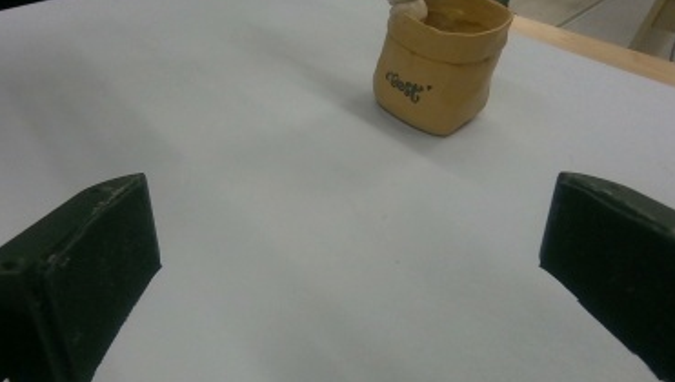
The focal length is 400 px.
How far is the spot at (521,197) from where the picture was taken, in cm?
Maybe 25.0 centimetres.

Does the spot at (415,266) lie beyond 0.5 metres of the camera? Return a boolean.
false

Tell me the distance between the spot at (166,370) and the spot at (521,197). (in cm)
Roughly 21.9 centimetres.

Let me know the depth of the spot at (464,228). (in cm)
The spot at (464,228) sits about 23.2 centimetres away.

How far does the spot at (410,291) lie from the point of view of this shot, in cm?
That's 20.1 centimetres.

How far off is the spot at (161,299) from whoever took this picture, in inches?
The spot at (161,299) sits about 7.6 inches away.

